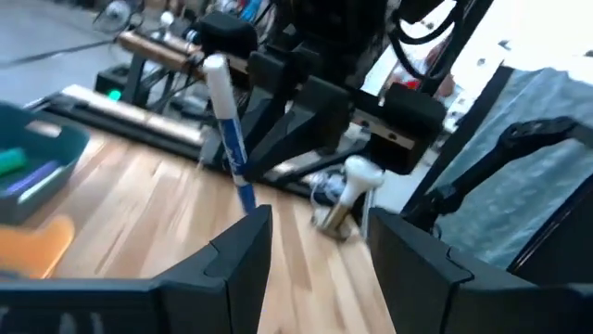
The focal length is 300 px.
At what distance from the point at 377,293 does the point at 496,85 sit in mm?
2506

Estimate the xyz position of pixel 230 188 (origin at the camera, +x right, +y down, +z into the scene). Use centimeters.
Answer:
(-15.2, 4.2, 66.8)

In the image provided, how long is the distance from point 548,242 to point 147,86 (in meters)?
2.78

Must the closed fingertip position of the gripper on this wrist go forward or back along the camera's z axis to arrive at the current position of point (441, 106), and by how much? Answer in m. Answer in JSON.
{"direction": "forward", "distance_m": 0.076}

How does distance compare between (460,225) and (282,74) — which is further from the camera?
(460,225)

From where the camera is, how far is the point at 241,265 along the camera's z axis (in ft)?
0.21

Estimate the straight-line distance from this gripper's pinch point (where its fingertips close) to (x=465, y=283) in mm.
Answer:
56

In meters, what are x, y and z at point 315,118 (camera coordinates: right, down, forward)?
(0.011, -0.034, 0.196)

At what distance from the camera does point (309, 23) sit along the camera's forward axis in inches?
8.17

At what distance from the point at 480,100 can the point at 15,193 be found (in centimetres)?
292.4

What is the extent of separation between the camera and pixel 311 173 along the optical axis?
0.76 m

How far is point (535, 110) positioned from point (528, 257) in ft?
3.23

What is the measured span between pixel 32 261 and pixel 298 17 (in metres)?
0.37

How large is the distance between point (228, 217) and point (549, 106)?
91.43 inches

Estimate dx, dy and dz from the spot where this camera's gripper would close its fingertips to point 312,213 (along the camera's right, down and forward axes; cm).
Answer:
(2.5, 8.8, 62.7)

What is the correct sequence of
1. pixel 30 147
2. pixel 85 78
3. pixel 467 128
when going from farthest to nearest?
pixel 85 78 > pixel 467 128 > pixel 30 147

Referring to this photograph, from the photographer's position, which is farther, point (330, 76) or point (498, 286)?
point (330, 76)

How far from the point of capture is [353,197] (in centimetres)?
66.5

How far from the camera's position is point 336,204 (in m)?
0.69

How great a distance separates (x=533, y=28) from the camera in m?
3.42

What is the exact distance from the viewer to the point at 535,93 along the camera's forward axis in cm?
206.7

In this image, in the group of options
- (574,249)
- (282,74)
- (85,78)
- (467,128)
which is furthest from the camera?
(85,78)

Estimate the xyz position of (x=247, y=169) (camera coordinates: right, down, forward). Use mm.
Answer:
(-31, 0, 182)

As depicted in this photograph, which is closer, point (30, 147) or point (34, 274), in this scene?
point (34, 274)

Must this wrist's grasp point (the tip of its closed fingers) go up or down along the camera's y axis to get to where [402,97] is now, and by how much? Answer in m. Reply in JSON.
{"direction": "up", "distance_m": 0.064}

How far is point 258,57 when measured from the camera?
0.20 meters

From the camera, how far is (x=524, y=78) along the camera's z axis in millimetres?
2175
